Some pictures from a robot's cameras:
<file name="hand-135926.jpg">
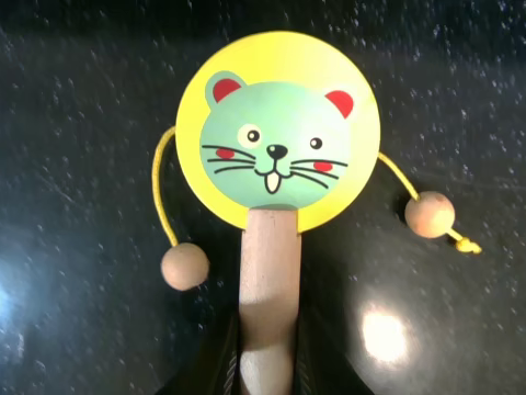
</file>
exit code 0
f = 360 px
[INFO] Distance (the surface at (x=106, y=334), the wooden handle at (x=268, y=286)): 4.9cm
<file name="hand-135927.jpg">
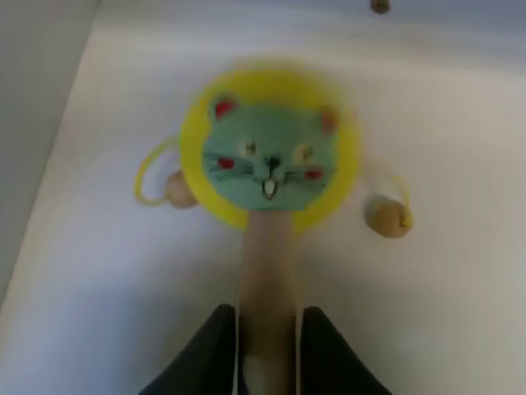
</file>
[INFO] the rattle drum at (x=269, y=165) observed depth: 10.1cm
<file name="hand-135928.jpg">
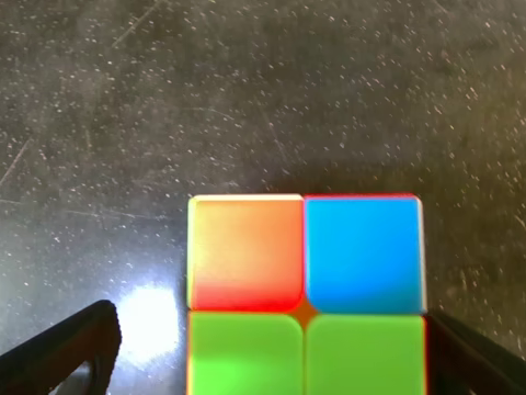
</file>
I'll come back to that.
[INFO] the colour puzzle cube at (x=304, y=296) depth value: 7.5cm
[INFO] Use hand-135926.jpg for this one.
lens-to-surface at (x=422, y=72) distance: 9.5cm
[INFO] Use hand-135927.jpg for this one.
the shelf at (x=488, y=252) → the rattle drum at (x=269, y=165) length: 7.5cm
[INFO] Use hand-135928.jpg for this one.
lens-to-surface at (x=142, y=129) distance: 13.4cm
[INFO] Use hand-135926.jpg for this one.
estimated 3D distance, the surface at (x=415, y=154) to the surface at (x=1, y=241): 11.4cm
